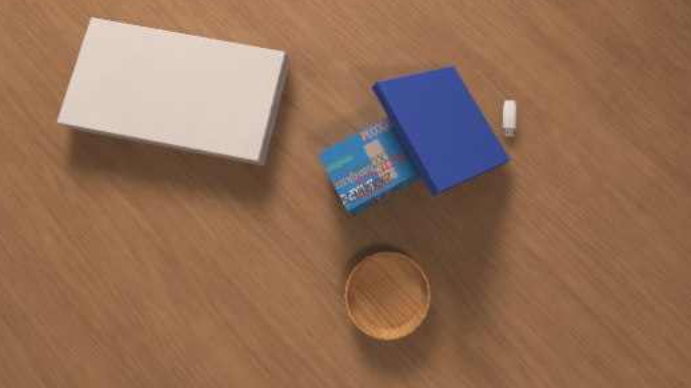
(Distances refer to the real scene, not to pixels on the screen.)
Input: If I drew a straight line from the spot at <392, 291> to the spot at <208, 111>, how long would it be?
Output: 218 millimetres
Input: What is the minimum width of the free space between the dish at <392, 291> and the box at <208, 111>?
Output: 119 millimetres
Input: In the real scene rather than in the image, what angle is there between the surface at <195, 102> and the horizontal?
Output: 0 deg
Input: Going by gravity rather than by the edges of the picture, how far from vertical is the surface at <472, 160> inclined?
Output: 51 deg
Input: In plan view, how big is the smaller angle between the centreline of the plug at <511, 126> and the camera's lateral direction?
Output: 85 deg
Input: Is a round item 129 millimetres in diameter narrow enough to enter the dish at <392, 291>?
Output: no
